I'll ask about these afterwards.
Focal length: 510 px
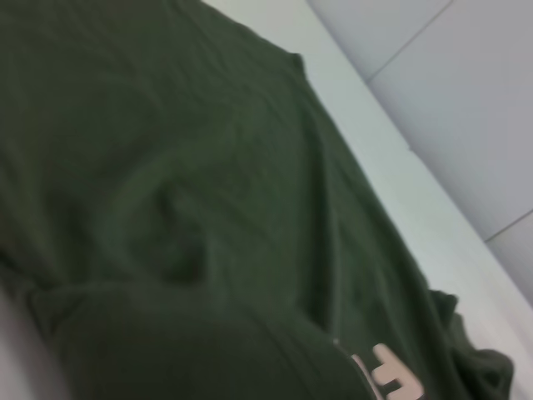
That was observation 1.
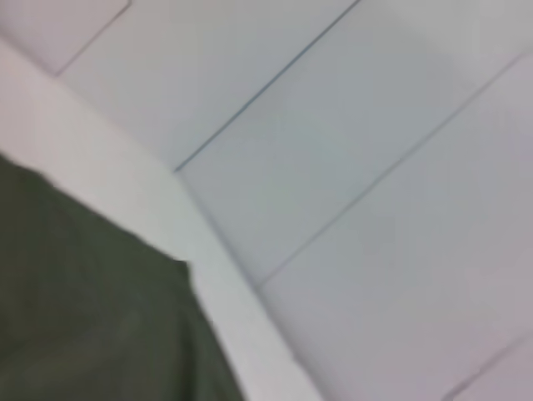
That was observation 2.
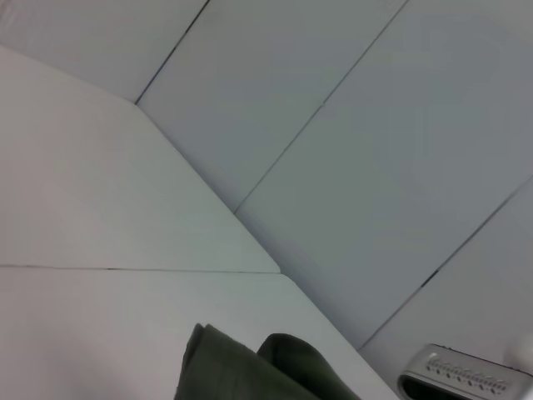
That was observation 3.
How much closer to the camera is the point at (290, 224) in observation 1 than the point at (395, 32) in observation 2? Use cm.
74.4

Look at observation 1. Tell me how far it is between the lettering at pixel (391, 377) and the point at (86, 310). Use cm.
24.6

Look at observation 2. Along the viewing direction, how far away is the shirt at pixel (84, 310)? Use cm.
45.4

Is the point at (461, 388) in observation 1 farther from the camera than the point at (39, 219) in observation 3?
no

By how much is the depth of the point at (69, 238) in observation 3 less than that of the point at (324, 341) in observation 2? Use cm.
38.3

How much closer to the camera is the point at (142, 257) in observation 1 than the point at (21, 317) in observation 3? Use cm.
16.7

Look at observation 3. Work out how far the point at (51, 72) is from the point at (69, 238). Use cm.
56.1

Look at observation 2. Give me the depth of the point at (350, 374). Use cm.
94.0

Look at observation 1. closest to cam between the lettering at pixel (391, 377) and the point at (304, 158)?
lettering at pixel (391, 377)

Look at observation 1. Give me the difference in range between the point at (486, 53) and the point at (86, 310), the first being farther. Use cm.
69.6

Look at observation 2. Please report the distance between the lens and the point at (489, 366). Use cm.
84.9

